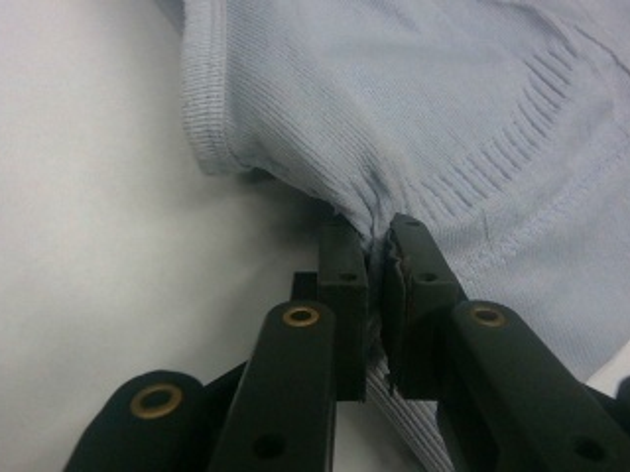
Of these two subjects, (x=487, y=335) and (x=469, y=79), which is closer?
(x=487, y=335)

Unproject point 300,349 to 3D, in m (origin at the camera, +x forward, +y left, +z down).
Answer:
(0.066, 0.002, 0.017)

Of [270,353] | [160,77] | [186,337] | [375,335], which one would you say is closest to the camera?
[270,353]

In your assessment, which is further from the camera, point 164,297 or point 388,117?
point 388,117

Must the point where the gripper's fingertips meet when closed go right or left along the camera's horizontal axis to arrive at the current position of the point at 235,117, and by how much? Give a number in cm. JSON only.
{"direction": "left", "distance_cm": 3.4}

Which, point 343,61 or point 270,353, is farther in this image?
point 343,61

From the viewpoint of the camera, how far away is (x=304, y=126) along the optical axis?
0.106m

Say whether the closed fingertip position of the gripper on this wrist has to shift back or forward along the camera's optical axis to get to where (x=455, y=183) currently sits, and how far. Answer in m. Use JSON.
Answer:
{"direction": "forward", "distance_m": 0.036}

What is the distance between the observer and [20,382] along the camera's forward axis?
0.113 m

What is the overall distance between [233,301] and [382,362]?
5.6 centimetres

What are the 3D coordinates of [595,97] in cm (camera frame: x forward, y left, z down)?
(19.4, -13.1, -6.5)

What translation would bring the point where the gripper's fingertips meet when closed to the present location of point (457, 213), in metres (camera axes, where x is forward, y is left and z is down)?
(0.027, -0.033, -0.014)

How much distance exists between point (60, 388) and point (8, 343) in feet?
0.065

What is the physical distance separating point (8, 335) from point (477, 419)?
122 mm

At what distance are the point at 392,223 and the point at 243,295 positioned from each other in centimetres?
5.5

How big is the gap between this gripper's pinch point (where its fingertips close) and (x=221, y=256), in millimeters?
52

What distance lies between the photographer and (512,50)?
202mm

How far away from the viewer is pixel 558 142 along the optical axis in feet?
0.573

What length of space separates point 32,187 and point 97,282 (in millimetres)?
42

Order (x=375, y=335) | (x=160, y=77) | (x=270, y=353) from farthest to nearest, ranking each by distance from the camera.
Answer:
(x=160, y=77)
(x=375, y=335)
(x=270, y=353)

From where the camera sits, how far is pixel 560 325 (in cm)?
14.0

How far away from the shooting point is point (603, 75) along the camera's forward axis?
0.205 m

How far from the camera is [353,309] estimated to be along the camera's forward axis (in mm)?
80

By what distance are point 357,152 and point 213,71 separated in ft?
0.137

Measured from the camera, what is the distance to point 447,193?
0.473ft

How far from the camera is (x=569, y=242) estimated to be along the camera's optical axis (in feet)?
0.517

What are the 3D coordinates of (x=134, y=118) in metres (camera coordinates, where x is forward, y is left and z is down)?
(0.161, 0.067, -0.044)
